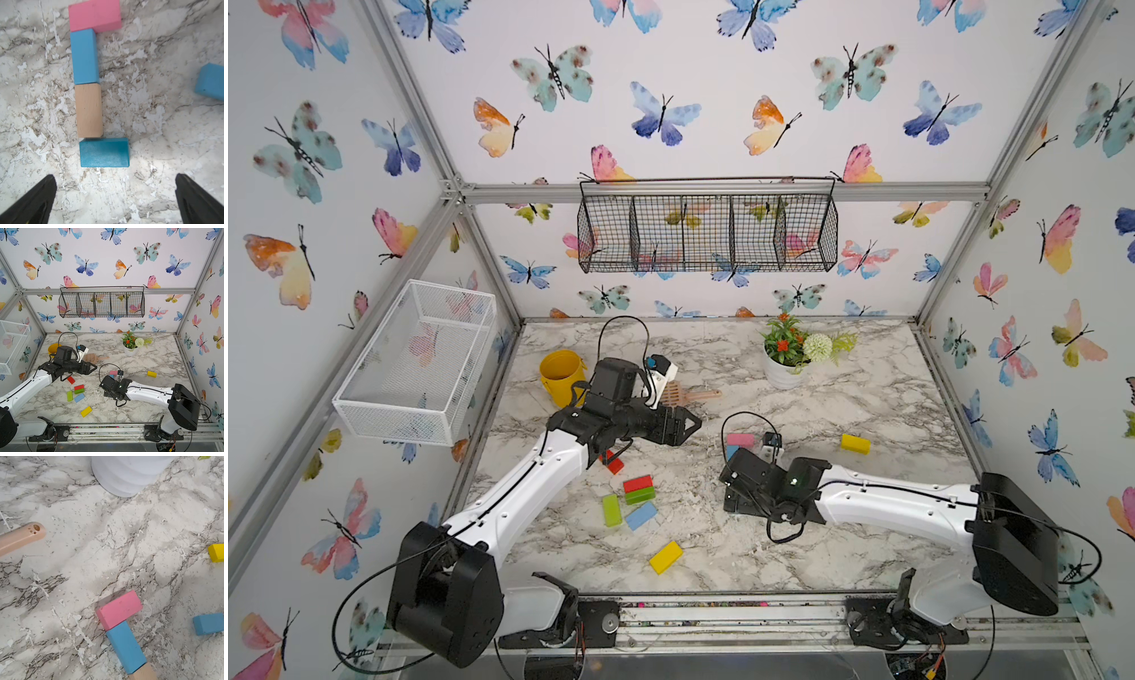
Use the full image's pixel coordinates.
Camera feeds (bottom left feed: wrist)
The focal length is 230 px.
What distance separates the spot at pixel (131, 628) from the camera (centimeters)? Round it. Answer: Roughly 31 cm.
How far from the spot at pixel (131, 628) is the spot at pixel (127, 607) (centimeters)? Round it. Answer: Roughly 3 cm in a straight line.
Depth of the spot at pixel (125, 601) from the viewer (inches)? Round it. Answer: Estimated at 12 in.
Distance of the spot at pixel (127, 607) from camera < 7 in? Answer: No
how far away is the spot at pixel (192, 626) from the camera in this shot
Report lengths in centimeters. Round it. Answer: The spot at pixel (192, 626) sits about 35 cm away.
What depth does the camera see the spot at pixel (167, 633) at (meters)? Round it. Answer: Maybe 0.33 m.
